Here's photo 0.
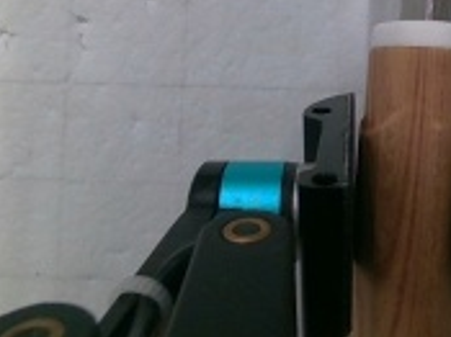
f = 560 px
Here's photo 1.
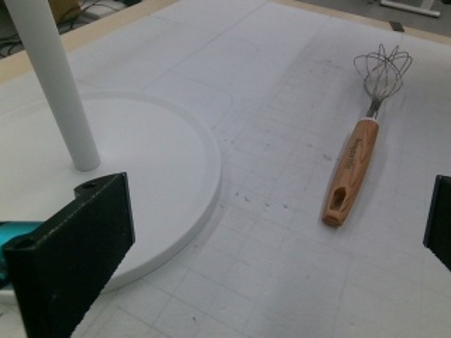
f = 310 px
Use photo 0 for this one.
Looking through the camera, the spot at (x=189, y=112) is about 117 mm away.
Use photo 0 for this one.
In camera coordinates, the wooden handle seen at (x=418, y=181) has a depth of 78 mm.
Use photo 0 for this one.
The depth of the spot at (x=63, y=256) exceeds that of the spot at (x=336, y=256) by 51 mm.
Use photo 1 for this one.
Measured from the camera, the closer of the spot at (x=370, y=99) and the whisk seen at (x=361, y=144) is the whisk seen at (x=361, y=144).
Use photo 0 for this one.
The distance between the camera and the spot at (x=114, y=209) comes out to 121 mm.
